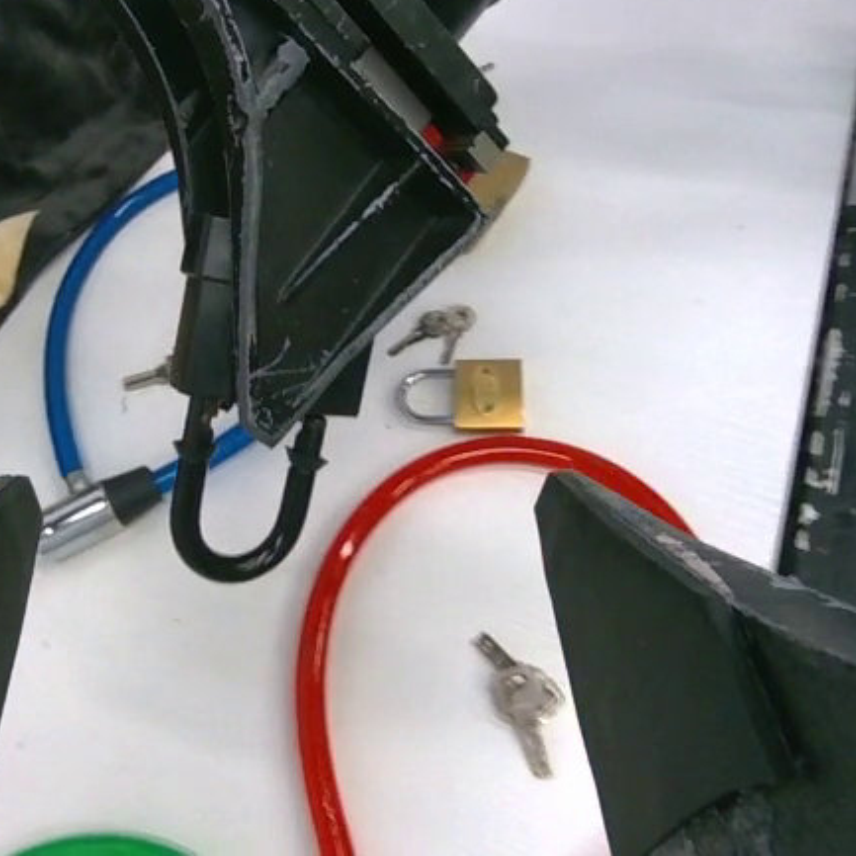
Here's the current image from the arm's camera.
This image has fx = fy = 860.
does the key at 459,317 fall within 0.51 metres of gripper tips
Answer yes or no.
Yes.
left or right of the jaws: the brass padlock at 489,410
right
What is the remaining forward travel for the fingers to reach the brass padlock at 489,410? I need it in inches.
Close to 6.2 inches.
